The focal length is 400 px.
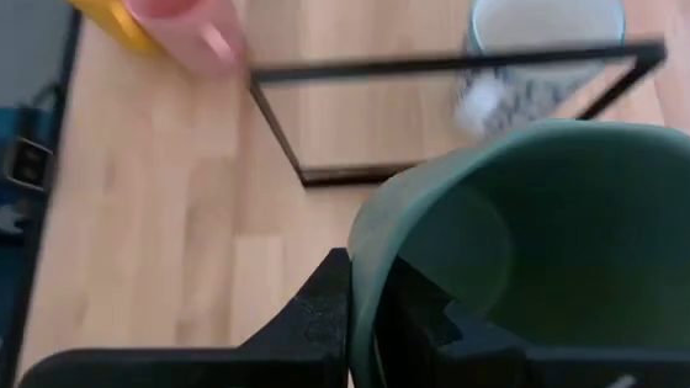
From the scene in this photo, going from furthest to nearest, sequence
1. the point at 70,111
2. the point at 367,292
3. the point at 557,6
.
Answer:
the point at 70,111, the point at 557,6, the point at 367,292

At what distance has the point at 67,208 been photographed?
38.5cm

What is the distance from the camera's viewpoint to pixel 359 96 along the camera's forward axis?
1.296 ft

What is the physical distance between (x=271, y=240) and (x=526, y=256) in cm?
24.8

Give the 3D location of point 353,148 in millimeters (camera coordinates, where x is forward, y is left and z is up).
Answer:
(381, -7, 43)

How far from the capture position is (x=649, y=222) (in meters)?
0.111

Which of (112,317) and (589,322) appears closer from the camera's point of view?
(589,322)

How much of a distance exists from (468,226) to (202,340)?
0.277 metres

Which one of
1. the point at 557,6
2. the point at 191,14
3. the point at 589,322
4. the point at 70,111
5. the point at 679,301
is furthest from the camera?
the point at 70,111

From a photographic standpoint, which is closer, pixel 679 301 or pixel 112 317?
pixel 679 301

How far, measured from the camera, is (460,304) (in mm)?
73

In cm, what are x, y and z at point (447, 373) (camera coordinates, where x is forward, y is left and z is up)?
(5.6, -1.4, -2.5)

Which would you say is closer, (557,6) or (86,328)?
(557,6)

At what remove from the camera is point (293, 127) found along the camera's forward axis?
0.392 metres

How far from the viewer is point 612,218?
0.398 feet

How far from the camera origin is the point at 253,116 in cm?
39.8

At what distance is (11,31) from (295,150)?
1.668m

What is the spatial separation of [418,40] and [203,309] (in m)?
0.333

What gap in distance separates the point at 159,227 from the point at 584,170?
359mm

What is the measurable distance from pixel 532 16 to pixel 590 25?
0.107 feet

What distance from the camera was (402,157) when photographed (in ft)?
1.223

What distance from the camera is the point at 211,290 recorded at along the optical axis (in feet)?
1.166

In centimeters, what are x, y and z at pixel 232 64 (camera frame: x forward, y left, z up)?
(40.0, 11.6, 13.2)
